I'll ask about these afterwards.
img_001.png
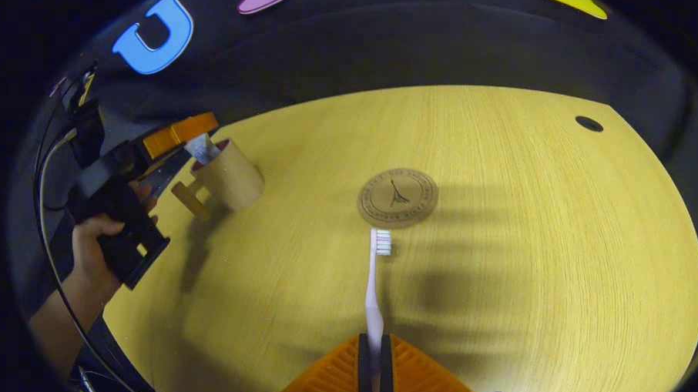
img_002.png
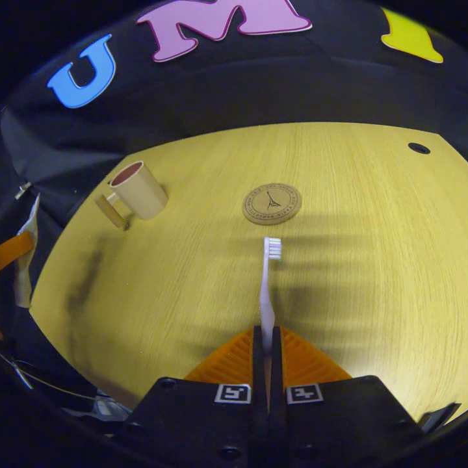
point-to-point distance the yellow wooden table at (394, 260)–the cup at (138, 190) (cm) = 42
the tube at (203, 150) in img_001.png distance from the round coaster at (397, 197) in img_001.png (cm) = 29
